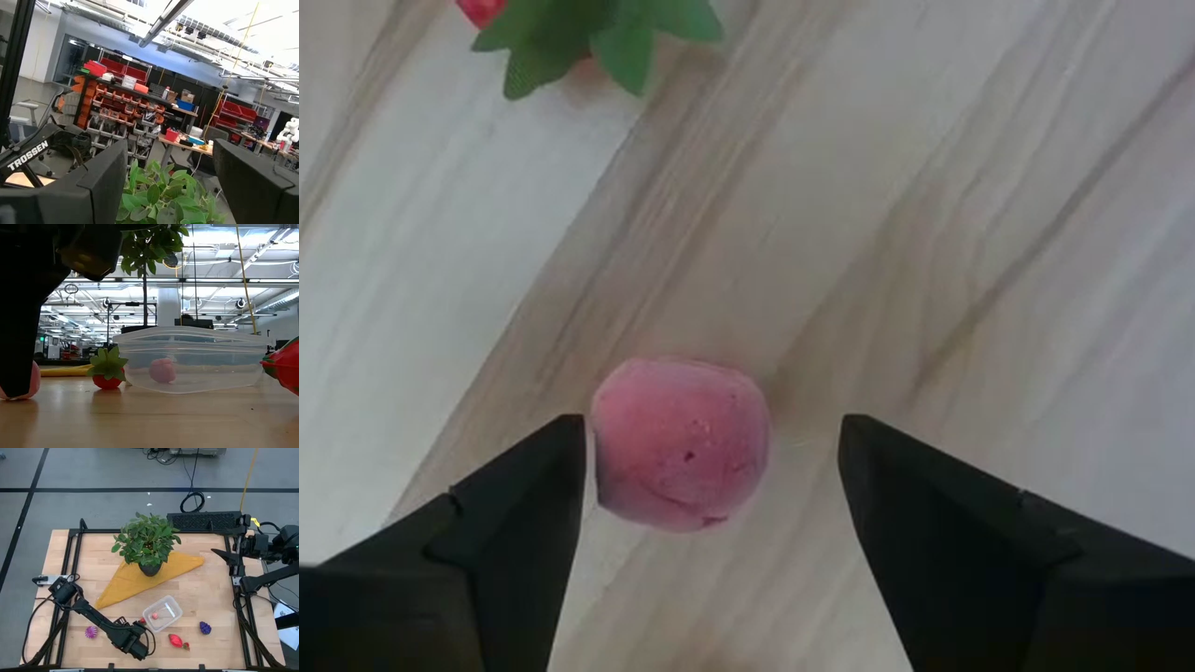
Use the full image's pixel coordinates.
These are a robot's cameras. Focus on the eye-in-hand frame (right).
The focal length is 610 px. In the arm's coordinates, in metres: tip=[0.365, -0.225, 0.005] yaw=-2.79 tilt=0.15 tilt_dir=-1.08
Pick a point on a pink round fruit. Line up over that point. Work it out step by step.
Pink round fruit: pixel (680, 445)
Going straight down, the gripper lands at: (718, 447)
Gap right in the picture ~ -0.007 m
Gap up in the picture ~ 0.004 m
Picture right, in the arm's axes = (cos(yaw), sin(yaw)) = (cos(-2.79), sin(-2.79)) = (-0.939, -0.344)
Picture up, in the arm's axes = (-sin(yaw), cos(yaw)) = (0.344, -0.939)
Move = gap right * picture right + gap up * picture up = -0.007 * (-0.939, -0.344) + 0.004 * (0.344, -0.939) = (0.008, -0.001) m
New position = tip + move = (0.365, -0.225) + (0.008, -0.001) = (0.373, -0.226) m
Distance to move = sqrt(0.008**2 + (-0.001)**2) = 0.008 m
Lined up before moving (within 0.02 m)? 0.008 < 0.02, so yes
